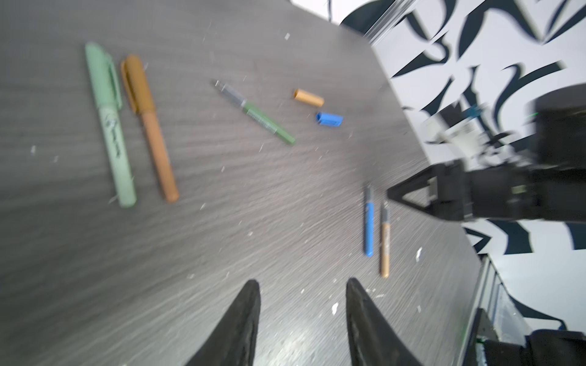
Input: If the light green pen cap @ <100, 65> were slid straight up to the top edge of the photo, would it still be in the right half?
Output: no
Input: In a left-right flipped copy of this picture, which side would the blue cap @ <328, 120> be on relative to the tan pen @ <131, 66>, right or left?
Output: left
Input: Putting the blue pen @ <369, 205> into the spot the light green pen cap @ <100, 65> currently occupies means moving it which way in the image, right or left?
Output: left
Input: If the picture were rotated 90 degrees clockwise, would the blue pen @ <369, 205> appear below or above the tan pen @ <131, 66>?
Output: below
